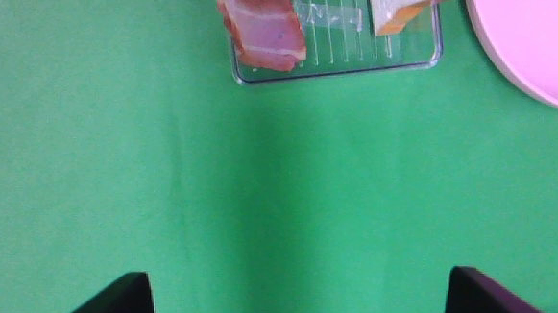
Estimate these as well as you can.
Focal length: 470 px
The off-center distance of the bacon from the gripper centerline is 19 mm to the left.
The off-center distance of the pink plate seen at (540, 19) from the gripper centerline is 186 mm to the right.
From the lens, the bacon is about 326 mm away.
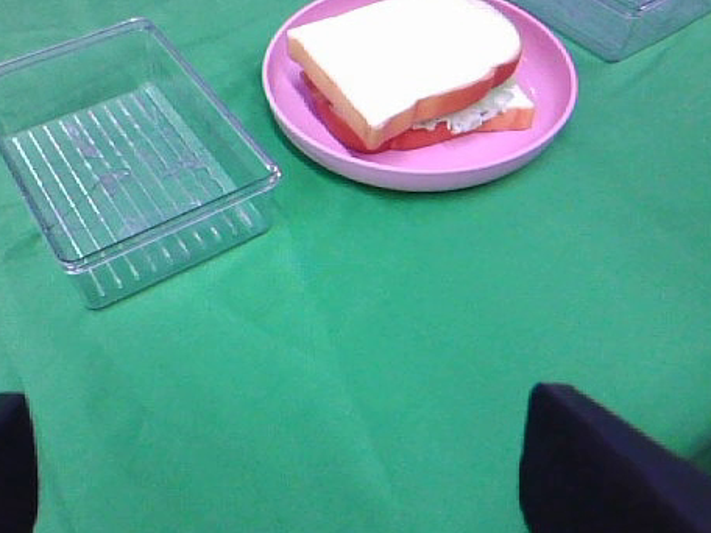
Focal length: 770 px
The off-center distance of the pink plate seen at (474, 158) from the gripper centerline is 135 mm to the right.
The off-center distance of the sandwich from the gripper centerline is 92 mm to the right.
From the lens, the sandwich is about 499 mm away.
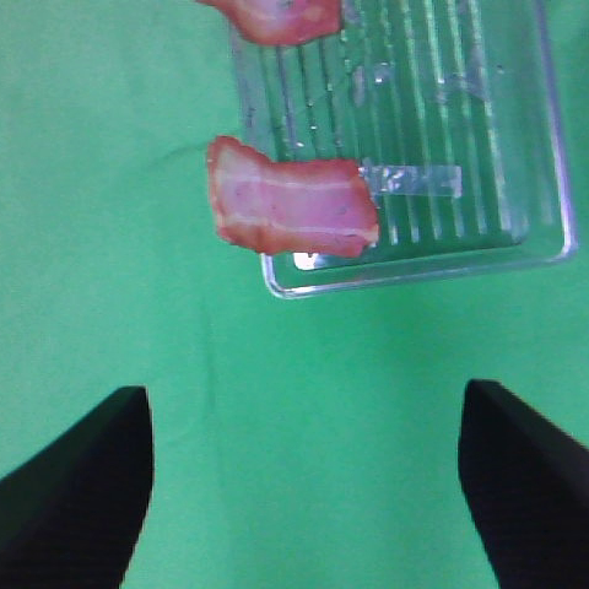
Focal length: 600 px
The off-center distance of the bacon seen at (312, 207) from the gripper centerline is 7 mm to the right.
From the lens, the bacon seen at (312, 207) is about 305 mm away.
